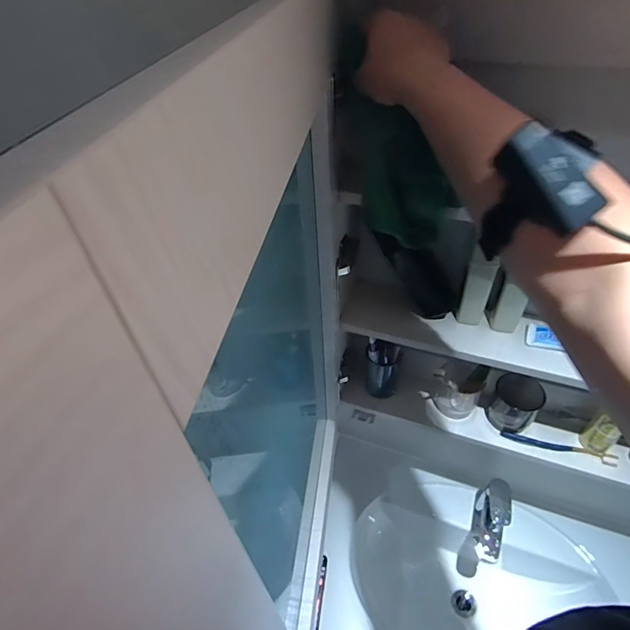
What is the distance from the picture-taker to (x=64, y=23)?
11.74 inches

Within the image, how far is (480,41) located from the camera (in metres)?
0.452

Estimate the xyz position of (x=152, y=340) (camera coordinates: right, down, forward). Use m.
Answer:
(-0.041, 0.006, 0.105)

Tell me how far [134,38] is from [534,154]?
313 millimetres

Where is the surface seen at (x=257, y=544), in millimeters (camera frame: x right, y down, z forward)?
(-138, 549, 983)

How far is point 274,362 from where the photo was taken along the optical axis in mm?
802

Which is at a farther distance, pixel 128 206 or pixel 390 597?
pixel 390 597

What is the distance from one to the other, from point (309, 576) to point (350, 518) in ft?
1.606

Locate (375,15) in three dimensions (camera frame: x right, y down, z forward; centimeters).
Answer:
(5.4, -27.1, 37.2)

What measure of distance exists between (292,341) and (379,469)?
57.1 cm

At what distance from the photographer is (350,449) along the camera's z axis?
1.124 metres

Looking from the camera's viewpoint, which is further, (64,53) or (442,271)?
(442,271)

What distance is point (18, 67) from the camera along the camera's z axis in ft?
0.937

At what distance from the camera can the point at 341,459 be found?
111.1 cm

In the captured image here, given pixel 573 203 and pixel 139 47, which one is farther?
pixel 139 47

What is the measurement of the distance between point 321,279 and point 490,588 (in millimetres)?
973

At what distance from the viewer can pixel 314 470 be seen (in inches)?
26.65

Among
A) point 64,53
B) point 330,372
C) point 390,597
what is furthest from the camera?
point 390,597

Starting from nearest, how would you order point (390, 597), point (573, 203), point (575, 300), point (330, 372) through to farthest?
point (573, 203), point (575, 300), point (330, 372), point (390, 597)

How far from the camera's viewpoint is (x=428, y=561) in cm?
106.0

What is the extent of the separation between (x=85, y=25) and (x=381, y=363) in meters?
0.620

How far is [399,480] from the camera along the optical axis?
1122 millimetres

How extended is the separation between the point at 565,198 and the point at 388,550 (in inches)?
41.58
